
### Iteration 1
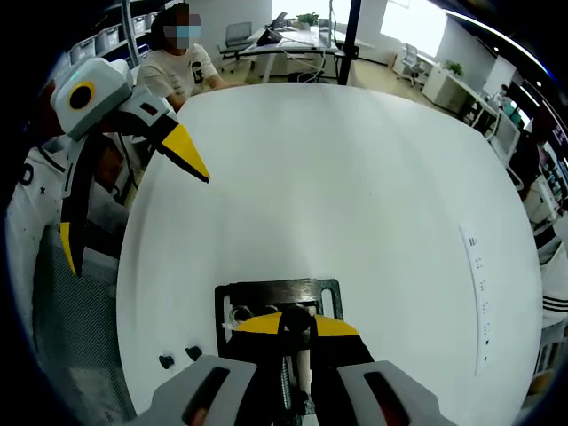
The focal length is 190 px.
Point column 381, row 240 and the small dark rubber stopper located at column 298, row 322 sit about 16.4 centimeters from each other.

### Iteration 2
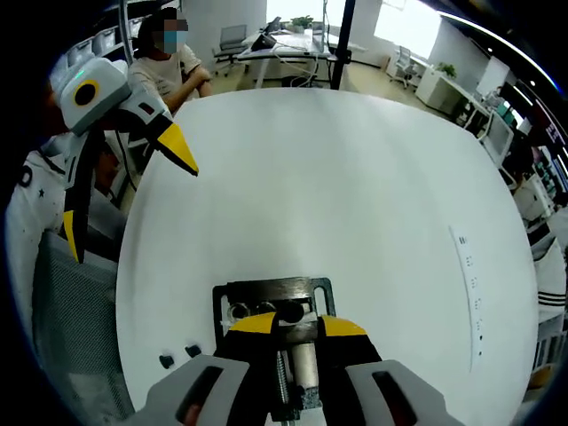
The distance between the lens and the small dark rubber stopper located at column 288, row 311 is 14.1 centimeters.

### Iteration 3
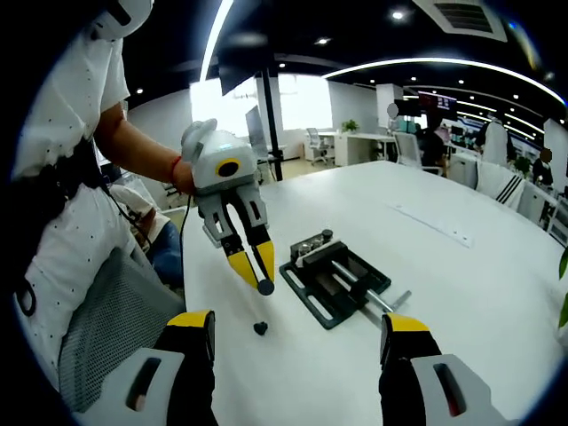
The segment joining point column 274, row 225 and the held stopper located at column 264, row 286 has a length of 29.9 centimeters.
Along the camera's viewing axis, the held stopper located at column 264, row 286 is 20.3 centimeters out.
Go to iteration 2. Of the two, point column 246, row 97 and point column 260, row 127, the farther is point column 246, row 97.
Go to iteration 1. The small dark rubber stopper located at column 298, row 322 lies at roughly 11.8 centimeters from the camera.
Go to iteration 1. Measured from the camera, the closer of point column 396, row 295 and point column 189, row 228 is point column 396, row 295.
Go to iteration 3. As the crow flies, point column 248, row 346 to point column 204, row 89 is 474.5 centimeters.
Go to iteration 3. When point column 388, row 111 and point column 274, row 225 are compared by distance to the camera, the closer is point column 274, row 225.
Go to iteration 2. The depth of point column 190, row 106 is 39.6 centimeters.
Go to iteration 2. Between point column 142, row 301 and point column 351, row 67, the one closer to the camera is point column 142, row 301.
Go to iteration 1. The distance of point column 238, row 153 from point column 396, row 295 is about 31.4 centimeters.
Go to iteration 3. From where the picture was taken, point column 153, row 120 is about 286.8 centimeters away.
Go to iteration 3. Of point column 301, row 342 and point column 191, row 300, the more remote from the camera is point column 191, row 300.
